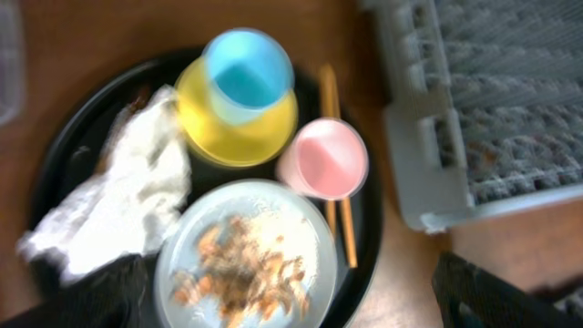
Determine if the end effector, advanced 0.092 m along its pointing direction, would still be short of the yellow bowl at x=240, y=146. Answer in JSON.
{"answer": true}
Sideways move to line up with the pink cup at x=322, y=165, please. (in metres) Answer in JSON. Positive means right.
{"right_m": 0.03}
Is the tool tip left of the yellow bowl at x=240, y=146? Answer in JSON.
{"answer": false}
